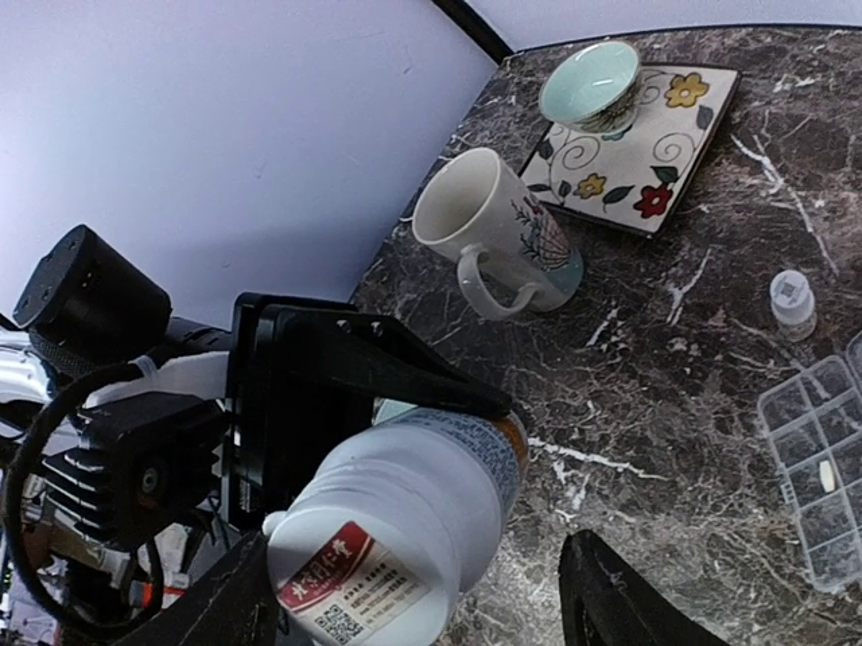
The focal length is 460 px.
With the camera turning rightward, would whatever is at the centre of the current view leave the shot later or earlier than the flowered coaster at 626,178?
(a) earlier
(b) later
(a)
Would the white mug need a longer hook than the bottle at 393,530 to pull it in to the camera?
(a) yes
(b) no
(a)
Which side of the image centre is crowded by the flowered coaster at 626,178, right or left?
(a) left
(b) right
(b)
